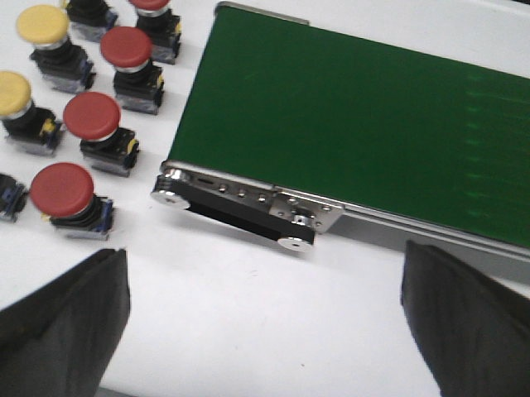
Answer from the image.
Estimate the left/right move needed to align the gripper with the yellow button at <41, 24>. (in centimeters)
Left 16.6 centimetres
Estimate the left/right move needed to align the gripper with the red button at <126, 45>. (in centimeters)
Left 10.2 centimetres
Estimate the left/right move needed to align the gripper with the green conveyor belt. (in centimeters)
Right 6.7 centimetres
Estimate the left/right move needed to align the gripper with the red cap at <61, 190>. (in centimeters)
Left 12.9 centimetres
how far is the green conveyor belt in front of gripper along the direction its pointing
(in centimeters)
21.3 centimetres
vertical gripper-frame offset to the yellow button at <41, 24>, in centimeters?
Up 7.4 centimetres
Up-down offset from the TCP line to the red button at <126, 45>, per the wrist camera, in centimeters?
Up 5.9 centimetres
